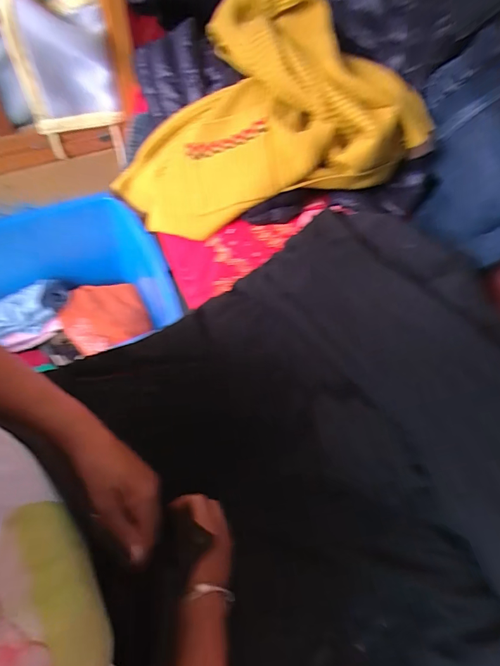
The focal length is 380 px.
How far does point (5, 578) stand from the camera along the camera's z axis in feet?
0.634

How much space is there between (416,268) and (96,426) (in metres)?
0.420

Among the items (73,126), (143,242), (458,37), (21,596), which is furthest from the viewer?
(143,242)

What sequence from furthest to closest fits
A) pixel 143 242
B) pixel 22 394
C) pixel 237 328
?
1. pixel 143 242
2. pixel 237 328
3. pixel 22 394

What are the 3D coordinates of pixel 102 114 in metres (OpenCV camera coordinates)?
(-0.289, -0.428, 0.719)

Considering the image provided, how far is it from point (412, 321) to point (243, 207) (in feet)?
1.030

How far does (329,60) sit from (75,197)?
22.95 inches

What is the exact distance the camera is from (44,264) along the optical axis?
0.905m

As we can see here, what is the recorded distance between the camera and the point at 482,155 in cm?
58.5

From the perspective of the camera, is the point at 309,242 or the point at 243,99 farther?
the point at 243,99

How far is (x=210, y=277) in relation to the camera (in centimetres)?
63.6

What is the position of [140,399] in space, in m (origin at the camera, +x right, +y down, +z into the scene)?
(-0.140, 0.084, 0.475)

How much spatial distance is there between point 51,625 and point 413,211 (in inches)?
27.90

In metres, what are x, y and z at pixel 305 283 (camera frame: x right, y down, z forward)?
(0.070, -0.063, 0.475)

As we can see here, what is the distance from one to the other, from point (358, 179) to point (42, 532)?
607mm

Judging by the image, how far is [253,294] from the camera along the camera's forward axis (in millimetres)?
509

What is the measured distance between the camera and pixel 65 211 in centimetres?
83.3

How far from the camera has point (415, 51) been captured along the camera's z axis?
0.636 meters

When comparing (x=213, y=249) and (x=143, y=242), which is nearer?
(x=213, y=249)

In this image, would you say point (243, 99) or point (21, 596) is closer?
point (21, 596)

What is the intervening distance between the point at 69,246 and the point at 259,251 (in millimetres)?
545

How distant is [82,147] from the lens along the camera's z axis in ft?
2.464

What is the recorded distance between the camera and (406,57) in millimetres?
635
